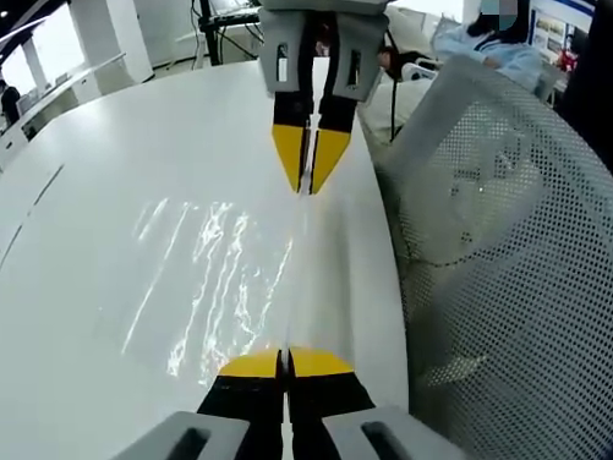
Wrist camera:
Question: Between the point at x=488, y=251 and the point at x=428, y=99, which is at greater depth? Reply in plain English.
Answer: Comparing how far the point at x=488, y=251 and the point at x=428, y=99 are from the camera, the farther is the point at x=428, y=99.

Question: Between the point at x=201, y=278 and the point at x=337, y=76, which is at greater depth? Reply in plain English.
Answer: Comparing how far the point at x=201, y=278 and the point at x=337, y=76 are from the camera, the farther is the point at x=201, y=278.

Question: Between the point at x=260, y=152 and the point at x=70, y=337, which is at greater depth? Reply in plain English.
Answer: Comparing how far the point at x=260, y=152 and the point at x=70, y=337 are from the camera, the farther is the point at x=260, y=152.

